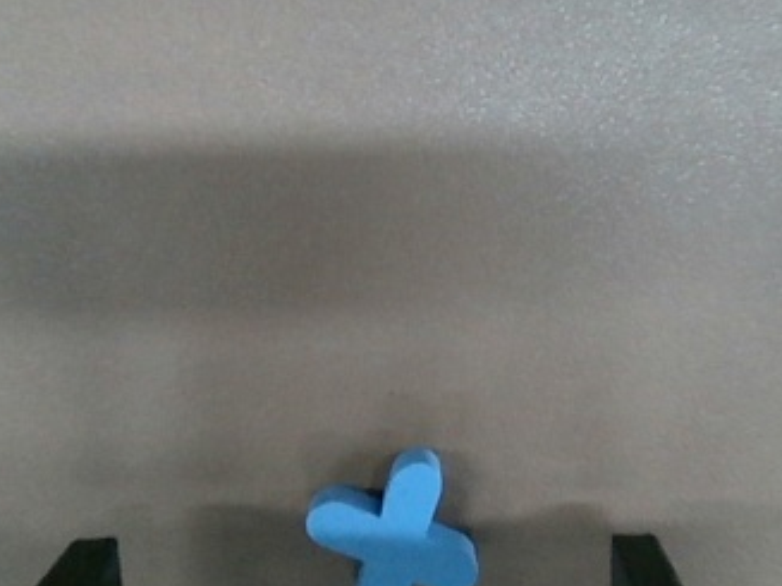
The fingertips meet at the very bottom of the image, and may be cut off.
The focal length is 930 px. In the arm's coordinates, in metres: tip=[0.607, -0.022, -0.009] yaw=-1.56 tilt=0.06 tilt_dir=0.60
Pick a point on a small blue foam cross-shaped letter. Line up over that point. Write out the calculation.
Small blue foam cross-shaped letter: at (402, 551)
Where the gripper would land: (365, 563)
Error right in the picture: about 0.008 m
Error up in the picture: about 0.007 m
Picture right, in the arm's axes = (cos(yaw), sin(yaw)) = (cos(-1.56), sin(-1.56)) = (0.011, -1.000)
Picture up, in the arm's axes = (-sin(yaw), cos(yaw)) = (1.000, 0.011)
Move = error right * picture right + error up * picture up = 0.008 * (0.011, -1.000) + 0.007 * (1.000, 0.011) = (0.007, -0.008) m
New position = tip + move = (0.607, -0.022) + (0.007, -0.008) = (0.614, -0.030) m
Length of the move = sqrt(0.007^2 + (-0.008)^2) = 0.011 m
Lined up to begin with (within 0.02 m)? 0.011 < 0.02, so yes
